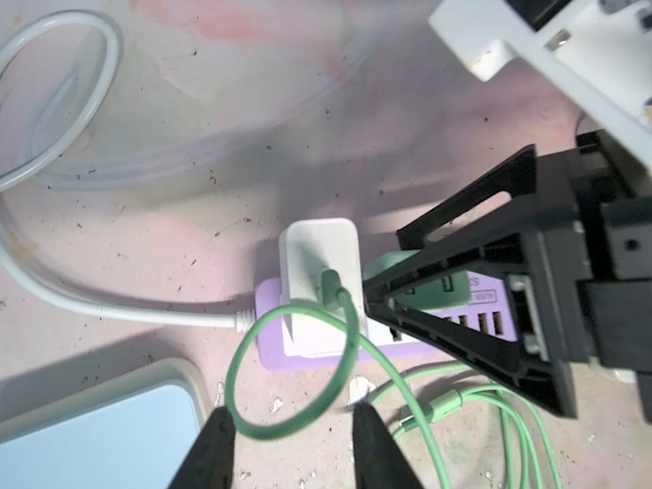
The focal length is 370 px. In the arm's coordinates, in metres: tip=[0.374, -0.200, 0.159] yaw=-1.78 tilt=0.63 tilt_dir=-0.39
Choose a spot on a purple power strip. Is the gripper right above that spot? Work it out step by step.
Purple power strip: at (269, 356)
Going straight down, the gripper lands at: (265, 328)
Gap right in the image ≈ 0.002 m
Gap up in the image ≈ -0.015 m
Image right, in the arm's axes = (cos(yaw), sin(yaw)) = (cos(-1.78), sin(-1.78)) = (-0.208, -0.978)
Image up, in the arm's axes = (-sin(yaw), cos(yaw)) = (0.978, -0.208)
Move = gap right × image right + gap up × image up = 0.002 × (-0.208, -0.978) + (-0.015) × (0.978, -0.208) = (-0.015, 0.001) m
Target = tip + move = (0.374, -0.200) + (-0.015, 0.001) = (0.359, -0.199) m
Length of the move = √((-0.015)² + 0.001²) = 0.015 m
Lined up (within 0.02 m)? 0.015 < 0.02, so yes
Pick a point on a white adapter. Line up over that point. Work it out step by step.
White adapter: at (322, 257)
Going straight down, the gripper lands at: (265, 328)
Gap right in the image ≈ 0.022 m
Gap up in the image ≈ 0.036 m
Image right, in the arm's axes = (cos(yaw), sin(yaw)) = (cos(-1.78), sin(-1.78)) = (-0.208, -0.978)
Image up, in the arm's axes = (-sin(yaw), cos(yaw)) = (0.978, -0.208)
Move = gap right × image right + gap up × image up = 0.022 × (-0.208, -0.978) + 0.036 × (0.978, -0.208) = (0.031, -0.029) m
Target = tip + move = (0.374, -0.200) + (0.031, -0.029) = (0.405, -0.229) m
Length of the move = √(0.031² + (-0.029)²) = 0.042 m
Lined up before the move (within 0.02 m)? 0.042 ≥ 0.02, so no
